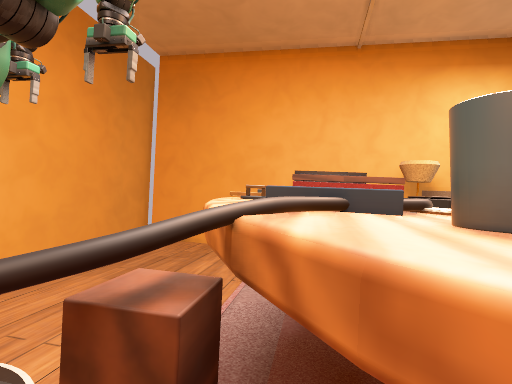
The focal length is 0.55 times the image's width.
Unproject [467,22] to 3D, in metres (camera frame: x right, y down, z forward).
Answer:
(2.282, -1.829, 3.112)

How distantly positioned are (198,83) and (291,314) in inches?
172.62

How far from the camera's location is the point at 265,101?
392.8 centimetres

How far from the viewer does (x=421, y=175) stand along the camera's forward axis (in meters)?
3.052

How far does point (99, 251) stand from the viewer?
0.143 meters

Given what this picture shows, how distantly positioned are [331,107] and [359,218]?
148.95 inches

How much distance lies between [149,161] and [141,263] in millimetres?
2240

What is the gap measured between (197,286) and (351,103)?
3.919m

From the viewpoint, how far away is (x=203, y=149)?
4.102 metres

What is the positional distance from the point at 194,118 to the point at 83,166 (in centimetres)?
156.6

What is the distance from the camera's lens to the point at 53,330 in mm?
1478

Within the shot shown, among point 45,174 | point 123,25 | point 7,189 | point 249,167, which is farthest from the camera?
point 249,167

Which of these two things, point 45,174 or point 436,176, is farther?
point 436,176

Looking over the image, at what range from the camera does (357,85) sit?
368.7cm

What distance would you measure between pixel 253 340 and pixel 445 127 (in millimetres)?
3427

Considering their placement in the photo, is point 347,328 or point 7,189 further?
point 7,189

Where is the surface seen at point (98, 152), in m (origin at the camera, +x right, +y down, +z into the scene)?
(-1.944, -0.488, 3.560)

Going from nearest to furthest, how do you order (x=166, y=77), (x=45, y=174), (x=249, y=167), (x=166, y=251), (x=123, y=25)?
(x=123, y=25) → (x=45, y=174) → (x=166, y=251) → (x=249, y=167) → (x=166, y=77)

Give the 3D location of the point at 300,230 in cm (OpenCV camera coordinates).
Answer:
(2.3, 2.0, 14.8)

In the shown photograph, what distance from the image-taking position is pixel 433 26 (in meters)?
3.213

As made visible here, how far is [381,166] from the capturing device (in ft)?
11.869

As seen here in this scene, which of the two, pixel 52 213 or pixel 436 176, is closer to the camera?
pixel 52 213

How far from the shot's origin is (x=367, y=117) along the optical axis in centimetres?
365.8
